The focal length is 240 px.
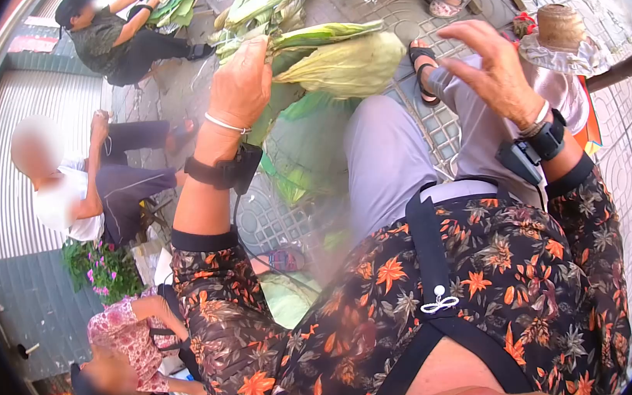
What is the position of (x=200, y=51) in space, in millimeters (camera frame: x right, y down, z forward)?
(-618, -747, 962)

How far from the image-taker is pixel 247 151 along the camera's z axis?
1.006 ft

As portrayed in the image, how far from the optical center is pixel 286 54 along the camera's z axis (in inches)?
12.70

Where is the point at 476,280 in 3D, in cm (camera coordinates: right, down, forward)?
(15.1, 8.2, 17.8)

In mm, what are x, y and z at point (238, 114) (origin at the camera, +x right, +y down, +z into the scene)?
(-92, -96, 255)

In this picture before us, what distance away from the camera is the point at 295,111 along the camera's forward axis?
73.4cm

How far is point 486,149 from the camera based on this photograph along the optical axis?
0.281m

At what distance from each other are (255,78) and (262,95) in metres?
0.027

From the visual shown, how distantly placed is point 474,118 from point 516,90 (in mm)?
133

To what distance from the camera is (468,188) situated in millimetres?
297

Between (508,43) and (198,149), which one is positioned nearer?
(508,43)

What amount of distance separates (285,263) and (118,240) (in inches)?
31.06

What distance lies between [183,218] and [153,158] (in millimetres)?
1352

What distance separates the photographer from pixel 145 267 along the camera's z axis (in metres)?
1.183

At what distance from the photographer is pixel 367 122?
40.4 centimetres

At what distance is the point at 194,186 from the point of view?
263 millimetres

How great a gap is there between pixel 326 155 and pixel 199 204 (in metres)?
0.514

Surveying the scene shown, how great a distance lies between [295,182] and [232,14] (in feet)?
2.488

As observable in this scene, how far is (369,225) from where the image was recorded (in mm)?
397
